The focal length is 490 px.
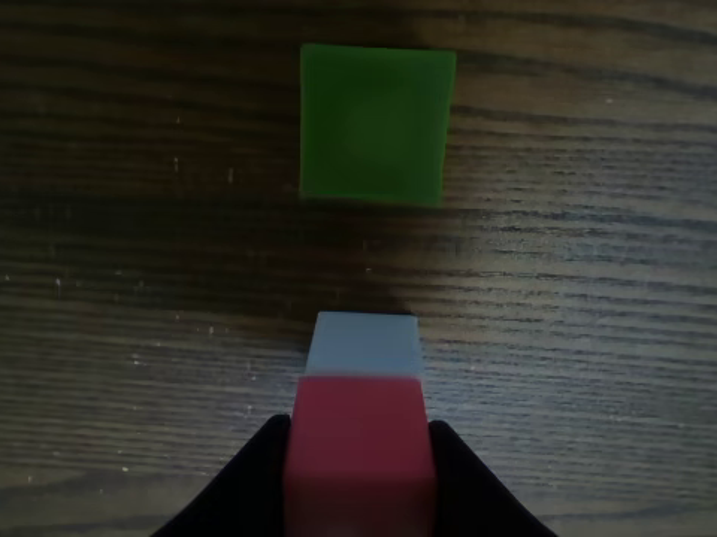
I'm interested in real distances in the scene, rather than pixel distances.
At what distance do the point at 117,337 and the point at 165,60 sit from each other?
7.4 centimetres

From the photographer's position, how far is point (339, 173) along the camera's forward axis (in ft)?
0.283

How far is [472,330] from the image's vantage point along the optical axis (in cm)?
12.8

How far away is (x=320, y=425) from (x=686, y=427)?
11.5 cm

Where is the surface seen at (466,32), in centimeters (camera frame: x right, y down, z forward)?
(2.3, -4.9, 10.1)

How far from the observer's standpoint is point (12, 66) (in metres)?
0.106

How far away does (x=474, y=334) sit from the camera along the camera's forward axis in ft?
0.421

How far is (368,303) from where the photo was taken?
126 mm

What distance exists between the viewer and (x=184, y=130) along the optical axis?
11.0 centimetres

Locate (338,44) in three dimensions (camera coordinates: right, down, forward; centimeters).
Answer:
(-0.4, -4.8, 10.2)

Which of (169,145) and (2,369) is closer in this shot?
(169,145)

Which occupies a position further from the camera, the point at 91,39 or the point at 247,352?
the point at 247,352

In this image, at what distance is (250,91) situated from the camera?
0.107 meters

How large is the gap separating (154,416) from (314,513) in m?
0.086

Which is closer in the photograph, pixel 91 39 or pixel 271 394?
pixel 91 39

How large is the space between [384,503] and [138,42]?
104 millimetres

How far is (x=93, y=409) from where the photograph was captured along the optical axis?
0.464 feet

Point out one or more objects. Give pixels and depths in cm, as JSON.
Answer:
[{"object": "green cube", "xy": [375, 123], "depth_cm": 8.3}, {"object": "red cube", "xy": [354, 466], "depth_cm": 7.6}]
